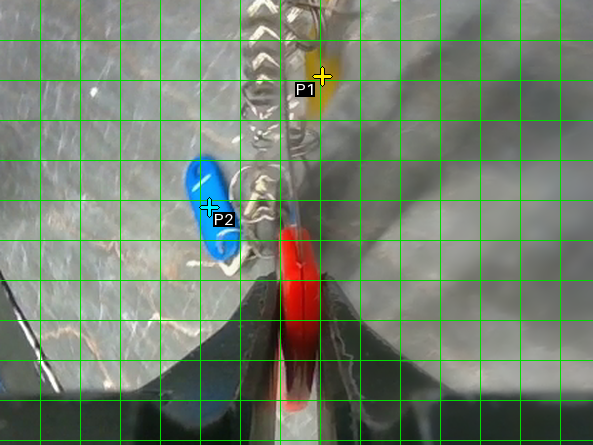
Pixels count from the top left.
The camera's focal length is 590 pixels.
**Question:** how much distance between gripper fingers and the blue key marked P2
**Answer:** approximately 0.120 meters

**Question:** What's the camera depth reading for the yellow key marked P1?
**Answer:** approximately 0.217 meters

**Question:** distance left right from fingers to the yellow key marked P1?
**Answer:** right: 0.009 meters

